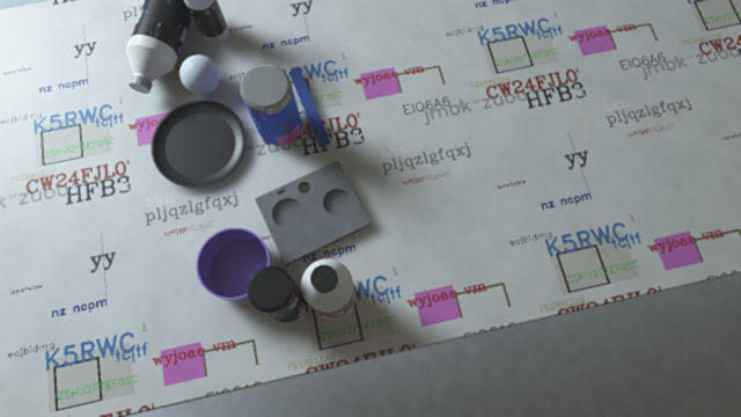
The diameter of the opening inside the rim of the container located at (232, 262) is 3.5 inches.
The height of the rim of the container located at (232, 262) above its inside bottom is 1.9 inches.
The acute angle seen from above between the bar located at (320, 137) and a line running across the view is 68°.
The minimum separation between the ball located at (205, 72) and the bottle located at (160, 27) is 0.6 inches.
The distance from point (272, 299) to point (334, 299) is 2.7 inches.
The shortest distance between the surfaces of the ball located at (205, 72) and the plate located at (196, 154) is 0.3 inches.
